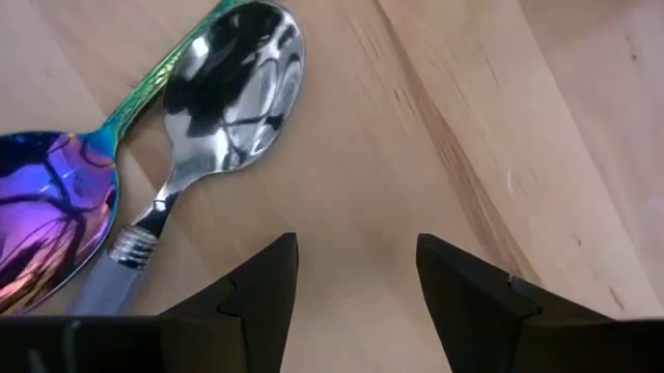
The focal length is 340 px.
### Shifting the lavender handle seen at x=99, y=295 which way, right or left in the camera view, would widen the horizontal gap between it and the silver spoon seen at x=233, y=77?
(a) left
(b) right
(a)

### If the robot exchanged the positions of the silver spoon seen at x=233, y=77 and the lavender handle seen at x=99, y=295, would the silver spoon seen at x=233, y=77 appear on the left or right of the lavender handle seen at x=99, y=295?
(a) right
(b) left
(b)

